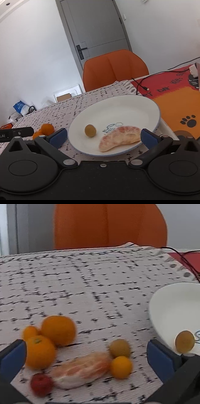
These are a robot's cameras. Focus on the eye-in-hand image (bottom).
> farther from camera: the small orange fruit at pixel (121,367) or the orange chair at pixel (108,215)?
The orange chair
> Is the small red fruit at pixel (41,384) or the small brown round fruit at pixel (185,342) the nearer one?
The small red fruit
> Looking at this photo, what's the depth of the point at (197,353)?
~27.2 centimeters
